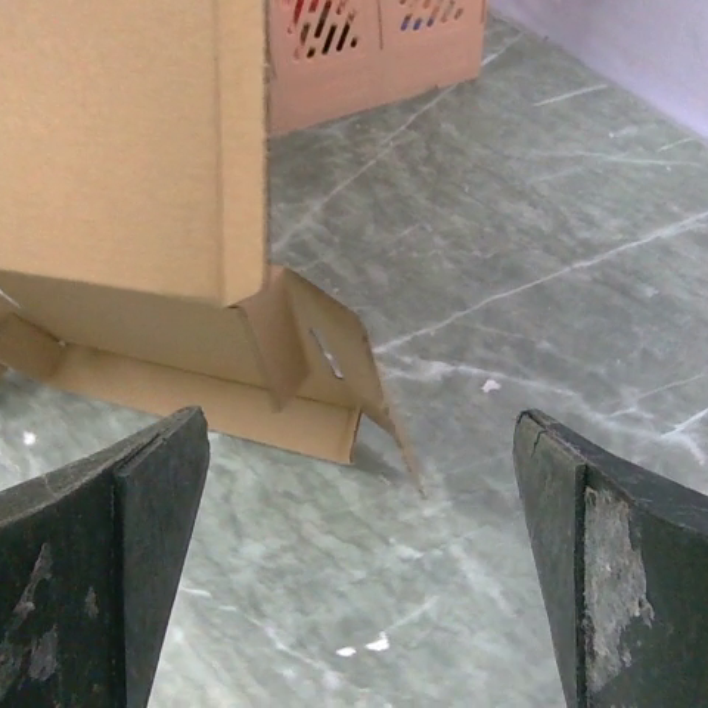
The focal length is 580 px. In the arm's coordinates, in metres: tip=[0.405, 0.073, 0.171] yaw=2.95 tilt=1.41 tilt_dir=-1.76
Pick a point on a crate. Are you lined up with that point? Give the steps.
Crate: at (347, 58)
Spot straight below the gripper: (393, 548)
Offset right in the image ≈ -0.029 m
Offset up in the image ≈ 0.330 m
Image right, in the arm's axes = (cos(yaw), sin(yaw)) = (cos(2.95), sin(2.95)) = (-0.982, 0.190)
Image up, in the arm's axes = (-sin(yaw), cos(yaw)) = (-0.190, -0.982)
Move = offset right × image right + offset up × image up = -0.029 × (-0.982, 0.190) + 0.330 × (-0.190, -0.982) = (-0.034, -0.330) m
Goal = tip + move = (0.405, 0.073) + (-0.034, -0.330) = (0.371, -0.257) m
Distance to move = √((-0.034)² + (-0.330)²) = 0.332 m
Lined up (within 0.02 m)? 0.332 ≥ 0.02, so no
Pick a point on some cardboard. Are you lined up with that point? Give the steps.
Cardboard: at (81, 136)
Spot straight below the gripper: (393, 548)
Offset right in the image ≈ -0.086 m
Offset up in the image ≈ 0.082 m
Image right, in the arm's axes = (cos(yaw), sin(yaw)) = (cos(2.95), sin(2.95)) = (-0.982, 0.190)
Image up, in the arm's axes = (-sin(yaw), cos(yaw)) = (-0.190, -0.982)
Move = offset right × image right + offset up × image up = -0.086 × (-0.982, 0.190) + 0.082 × (-0.190, -0.982) = (0.069, -0.097) m
Goal = tip + move = (0.405, 0.073) + (0.069, -0.097) = (0.474, -0.024) m
Distance to move = √(0.069² + (-0.097)²) = 0.119 m
Lined up (within 0.02 m)? 0.119 ≥ 0.02, so no
